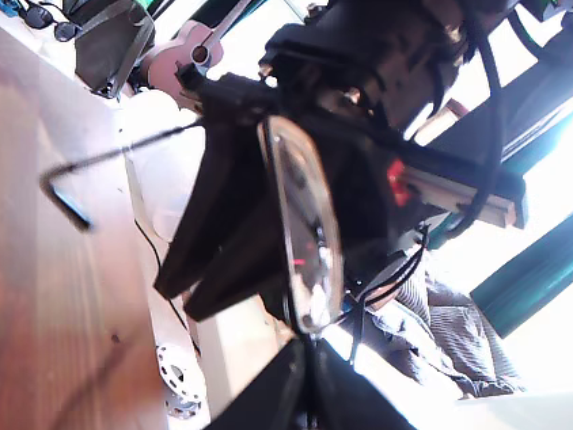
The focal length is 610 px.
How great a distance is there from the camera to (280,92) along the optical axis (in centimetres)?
24.2

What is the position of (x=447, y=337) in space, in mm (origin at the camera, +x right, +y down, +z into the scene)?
(820, 623, 3123)

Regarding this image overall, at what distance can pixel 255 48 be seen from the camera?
3796 mm

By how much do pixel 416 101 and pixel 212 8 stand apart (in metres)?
3.491

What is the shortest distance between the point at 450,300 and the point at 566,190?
88.1 centimetres

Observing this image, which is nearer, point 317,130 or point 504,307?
point 317,130

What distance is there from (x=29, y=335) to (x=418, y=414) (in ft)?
1.633

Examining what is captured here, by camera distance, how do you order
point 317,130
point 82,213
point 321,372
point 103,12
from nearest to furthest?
point 321,372 → point 317,130 → point 82,213 → point 103,12

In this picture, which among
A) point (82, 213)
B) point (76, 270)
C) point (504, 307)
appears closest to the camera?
point (76, 270)

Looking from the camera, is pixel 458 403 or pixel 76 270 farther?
pixel 458 403

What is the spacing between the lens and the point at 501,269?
3.490 m

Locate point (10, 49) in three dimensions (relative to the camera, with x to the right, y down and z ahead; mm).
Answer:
(-230, -138, 517)

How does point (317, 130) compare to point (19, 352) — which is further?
point (19, 352)

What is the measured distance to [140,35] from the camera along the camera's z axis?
9.673ft

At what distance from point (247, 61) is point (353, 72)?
3694 millimetres

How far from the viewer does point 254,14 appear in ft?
12.429

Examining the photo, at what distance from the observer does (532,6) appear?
11.41 inches

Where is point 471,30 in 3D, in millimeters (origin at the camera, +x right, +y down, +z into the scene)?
(75, -75, 251)

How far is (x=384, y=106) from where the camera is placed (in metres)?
0.229

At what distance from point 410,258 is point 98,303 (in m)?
0.257

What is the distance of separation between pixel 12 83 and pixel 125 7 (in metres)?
2.505

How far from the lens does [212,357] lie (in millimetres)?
434

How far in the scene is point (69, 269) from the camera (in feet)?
1.211
